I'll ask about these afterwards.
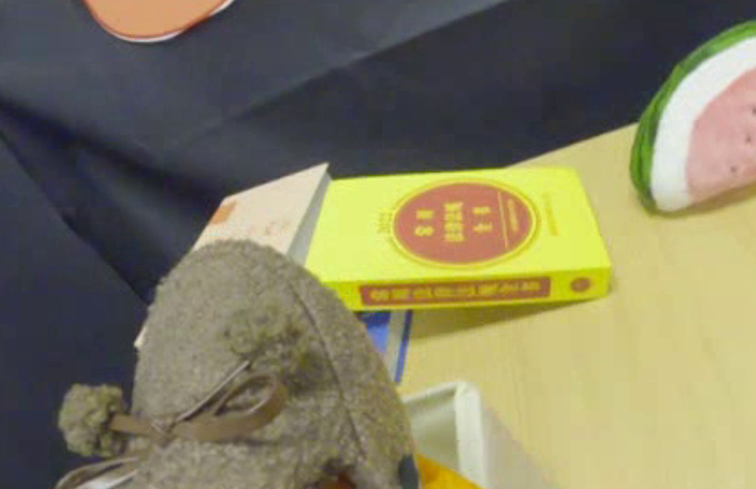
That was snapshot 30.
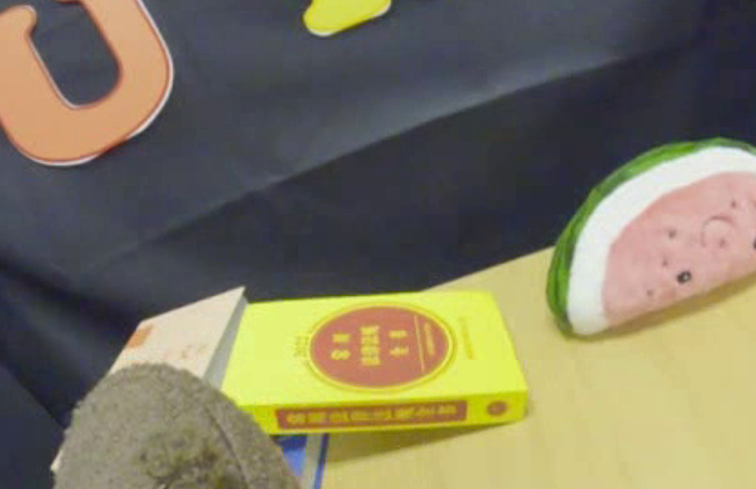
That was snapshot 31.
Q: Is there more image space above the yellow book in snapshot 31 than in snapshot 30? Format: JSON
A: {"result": "yes"}
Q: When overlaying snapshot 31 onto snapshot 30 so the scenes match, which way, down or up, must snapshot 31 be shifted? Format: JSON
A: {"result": "up"}
